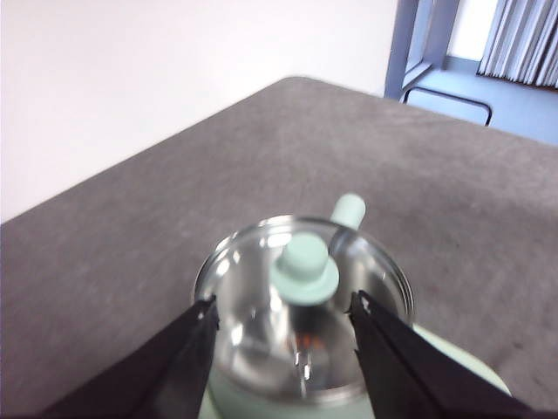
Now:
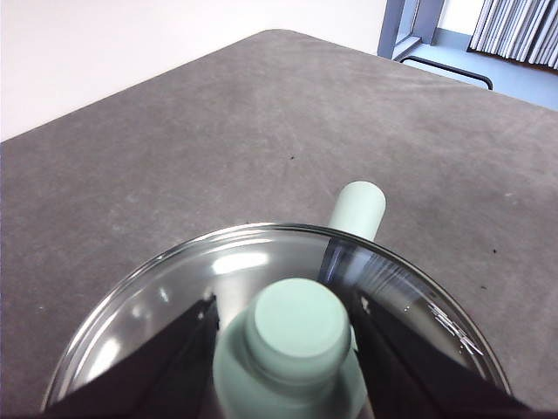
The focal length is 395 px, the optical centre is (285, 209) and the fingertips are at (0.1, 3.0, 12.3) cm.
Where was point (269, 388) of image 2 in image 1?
[293, 278]
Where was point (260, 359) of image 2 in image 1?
[289, 264]
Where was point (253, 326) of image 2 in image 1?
[286, 252]
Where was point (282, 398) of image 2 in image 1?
[298, 281]
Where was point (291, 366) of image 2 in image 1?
[302, 266]
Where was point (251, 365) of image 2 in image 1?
[285, 270]
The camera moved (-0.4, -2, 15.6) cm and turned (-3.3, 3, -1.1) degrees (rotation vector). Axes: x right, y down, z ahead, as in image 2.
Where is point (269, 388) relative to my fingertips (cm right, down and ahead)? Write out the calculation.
Same point in image 1: (293, 278)
Lens distortion: small
Corrected for the turn = (293, 278) rotated by (3.3, -3, 1.1) degrees = (271, 255)
Shift in y = 255 - 388 = -133 px
Pixels from centre = 255 - 209 = 46 px
Depth = (focal length * move down - pixels from centre * move ahead) / shift = (395 * (-2) - 46 * 15.6) / (-133) = (-790 - 717.6) / (-133) = -1507.6 / (-133) = 11.3 cm
Right of the camera = (x - centre x) * depth / focal length = (269 - 285) * 11.3 / 395 = -0.5 cm
Down from the camera = (y - centre y) * depth / focal length = (388 - 209) * 11.3 / 395 = 5.1 cm
From the fingertips = (right, down, depth) - fingertips = (-0.5, 5.1, 11.3) - (0.1, 3.0, 12.3) = (-0.6, 2.1, -1.0) cm
Is that point where the fingertips would close? maybe
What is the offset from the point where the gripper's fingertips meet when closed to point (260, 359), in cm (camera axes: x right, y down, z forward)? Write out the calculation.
Same point in image 1: (289, 264)
Lens distortion: small
Corrected for the turn = (289, 264) rotated by (3.3, -3, 1.1) degrees = (268, 241)
Shift in y = 241 - 359 = -118 px
Pixels from centre = 241 - 209 = 32 px
Depth = (focal length * move down - pixels from centre * move ahead) / shift = (395 * (-2) - 32 * 15.6) / (-118) = (-790 - 499.2) / (-118) = -1289.2 / (-118) = 10.9 cm
Right of the camera = (x - centre x) * depth / focal length = (260 - 285) * 10.9 / 395 = -0.7 cm
Down from the camera = (y - centre y) * depth / focal length = (359 - 209) * 10.9 / 395 = 4.1 cm
From the fingertips = (right, down, depth) - fingertips = (-0.7, 4.1, 10.9) - (0.1, 3.0, 12.3) = (-0.8, 1.1, -1.4) cm
Is that point where the fingertips would close? yes
